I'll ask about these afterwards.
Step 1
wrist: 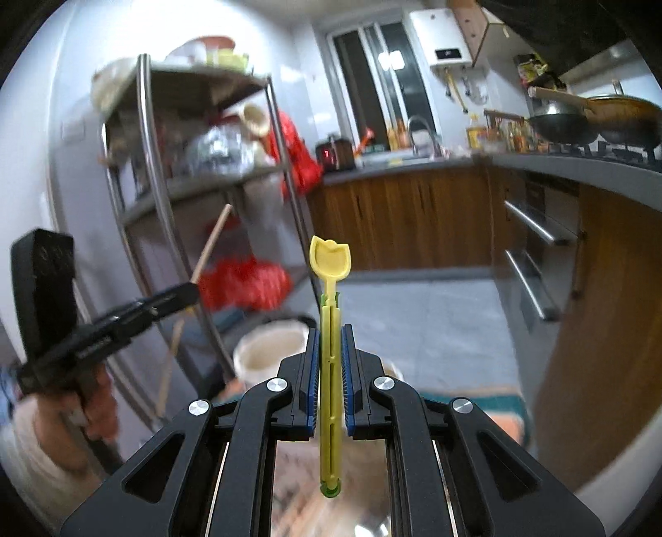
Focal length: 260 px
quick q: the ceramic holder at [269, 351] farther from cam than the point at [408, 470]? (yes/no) Yes.
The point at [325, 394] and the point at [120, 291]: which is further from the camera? The point at [120, 291].
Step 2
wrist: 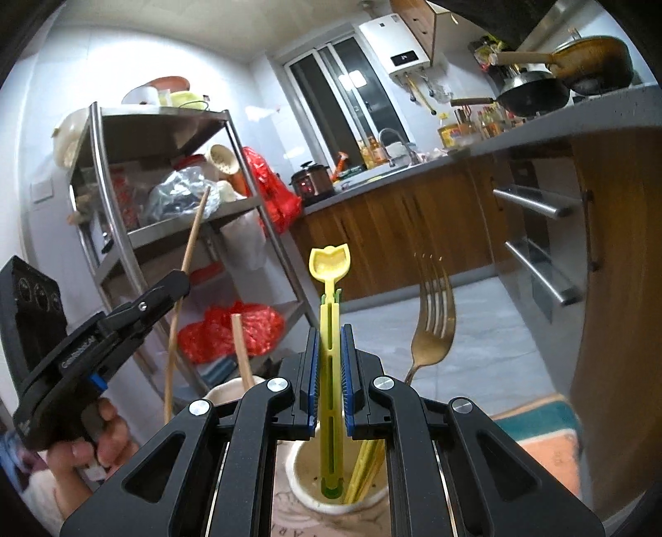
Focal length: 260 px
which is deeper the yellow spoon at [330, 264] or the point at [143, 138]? The point at [143, 138].
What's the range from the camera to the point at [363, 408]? Looks like 2.9 inches.
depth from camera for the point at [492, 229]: About 46.4 inches.
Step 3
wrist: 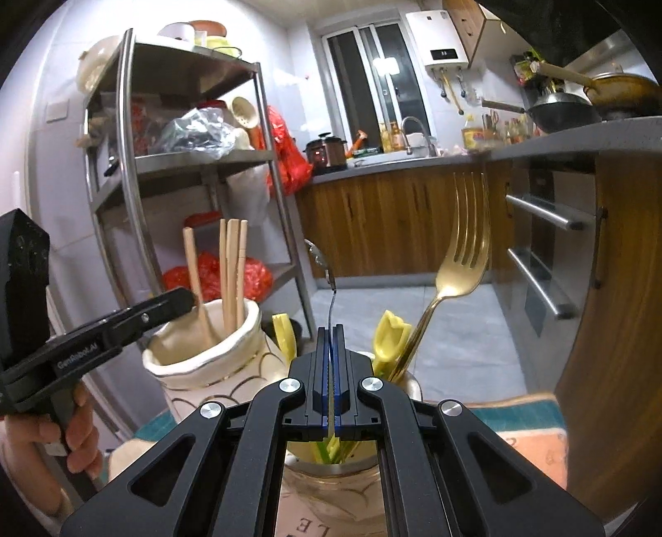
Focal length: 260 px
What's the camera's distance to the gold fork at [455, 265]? Estimated at 4.5 inches.
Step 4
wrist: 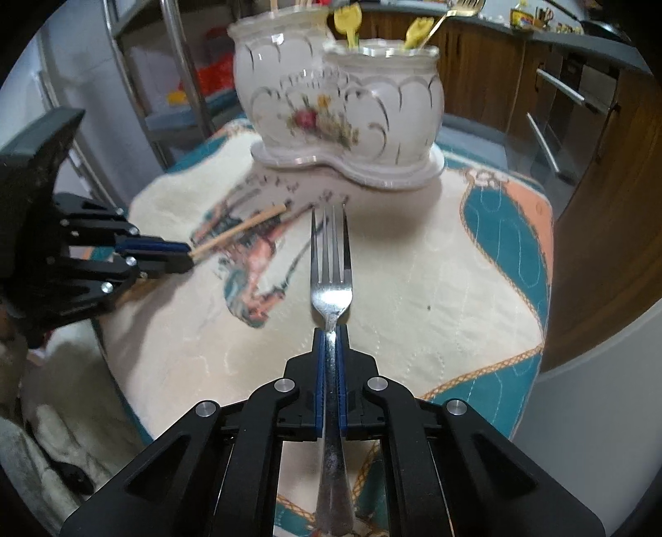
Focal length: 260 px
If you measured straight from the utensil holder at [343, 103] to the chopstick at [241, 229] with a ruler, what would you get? 4.7 inches or so.
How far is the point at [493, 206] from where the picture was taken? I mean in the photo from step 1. 47.5 inches, roughly.
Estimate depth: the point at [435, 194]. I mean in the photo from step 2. Roughly 51.9 inches from the viewpoint.
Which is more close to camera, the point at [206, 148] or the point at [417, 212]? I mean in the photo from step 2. Pretty sure it's the point at [206, 148].
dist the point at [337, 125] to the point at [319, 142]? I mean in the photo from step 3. Looks like 19.9 inches.
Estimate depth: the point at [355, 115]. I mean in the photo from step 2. Close to 74.1 inches.
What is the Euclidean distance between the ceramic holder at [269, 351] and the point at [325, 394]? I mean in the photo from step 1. Straight line: 6.9 inches.
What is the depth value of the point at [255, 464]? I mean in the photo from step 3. Roughly 1.8 inches.
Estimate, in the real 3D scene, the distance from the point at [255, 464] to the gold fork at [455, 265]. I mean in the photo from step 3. About 4.5 inches apart.
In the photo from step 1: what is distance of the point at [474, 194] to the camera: Around 50.3 inches.
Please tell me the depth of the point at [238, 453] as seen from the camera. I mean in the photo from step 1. 2.0 inches or so.
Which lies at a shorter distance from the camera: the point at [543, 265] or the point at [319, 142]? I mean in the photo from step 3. The point at [543, 265] is closest.
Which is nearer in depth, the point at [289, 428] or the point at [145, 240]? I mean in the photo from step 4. the point at [289, 428]
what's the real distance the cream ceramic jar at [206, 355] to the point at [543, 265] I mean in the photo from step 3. I'd say 32.3 inches.
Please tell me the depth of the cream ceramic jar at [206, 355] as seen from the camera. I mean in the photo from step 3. It's 4.2 inches away.
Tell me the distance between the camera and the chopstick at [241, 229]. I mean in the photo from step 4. Close to 7.5 inches.
